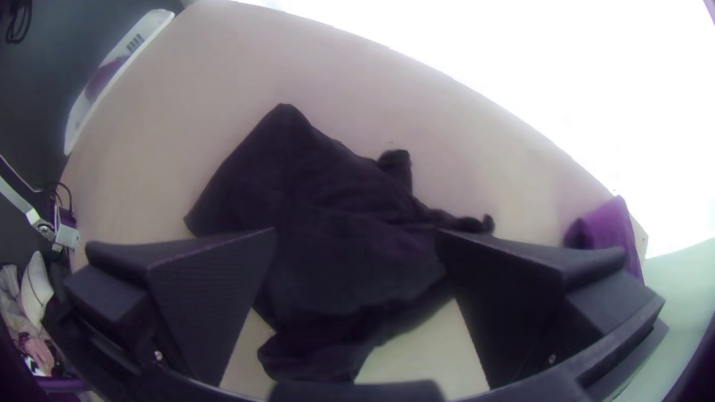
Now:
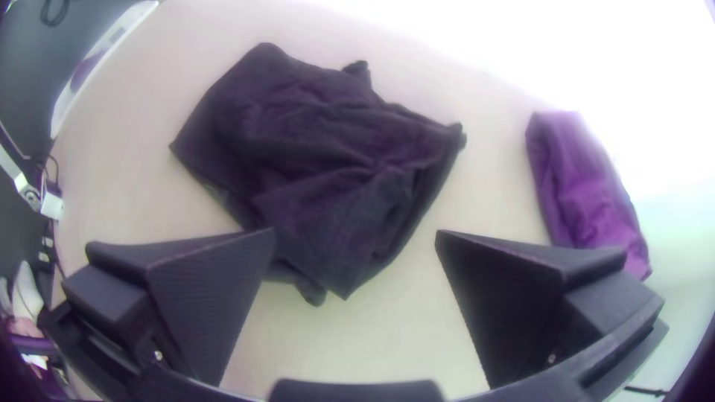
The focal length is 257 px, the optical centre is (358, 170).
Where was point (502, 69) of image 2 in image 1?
[552, 149]
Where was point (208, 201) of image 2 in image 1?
hidden
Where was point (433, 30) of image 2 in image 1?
[483, 93]
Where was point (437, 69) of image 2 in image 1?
[485, 153]
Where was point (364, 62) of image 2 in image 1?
[405, 153]
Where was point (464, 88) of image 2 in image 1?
[511, 179]
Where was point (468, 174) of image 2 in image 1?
hidden
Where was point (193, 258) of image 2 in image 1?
on the gripper
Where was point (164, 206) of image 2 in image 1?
hidden
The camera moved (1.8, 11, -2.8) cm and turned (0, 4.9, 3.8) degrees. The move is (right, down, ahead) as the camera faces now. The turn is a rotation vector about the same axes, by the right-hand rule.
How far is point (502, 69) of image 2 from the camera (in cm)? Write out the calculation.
Match in image 1: (552, 149)
Lens distortion: too large to triangulate
Depth ≈ 32.7 cm
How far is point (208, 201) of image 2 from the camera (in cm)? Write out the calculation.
Match in image 1: hidden, so can't triangulate
Depth ≈ 25.9 cm
